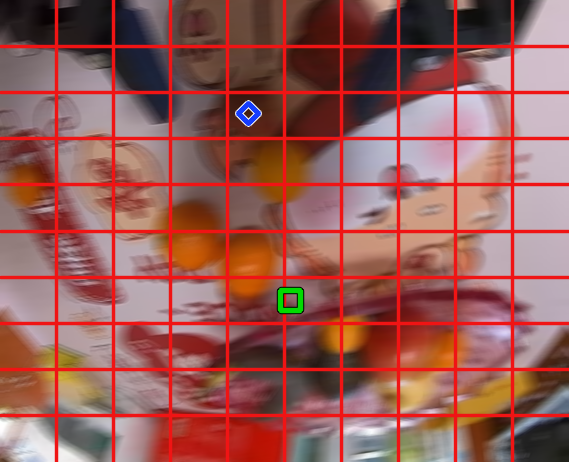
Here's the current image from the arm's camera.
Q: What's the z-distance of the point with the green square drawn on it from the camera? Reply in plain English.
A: The photo places the point with the green square drawn on it at a depth of 0.234 m.
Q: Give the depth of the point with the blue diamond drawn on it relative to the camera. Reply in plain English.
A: The point with the blue diamond drawn on it appears at a camera distance of 0.126 m.
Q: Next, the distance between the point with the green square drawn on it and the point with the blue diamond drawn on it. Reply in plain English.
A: The point with the green square drawn on it and the point with the blue diamond drawn on it are 0.158 m apart.
